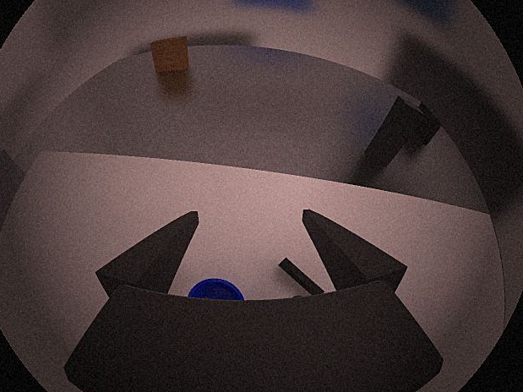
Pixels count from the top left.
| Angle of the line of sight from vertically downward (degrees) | 32 |
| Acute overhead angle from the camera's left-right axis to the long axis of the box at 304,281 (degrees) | 44 |
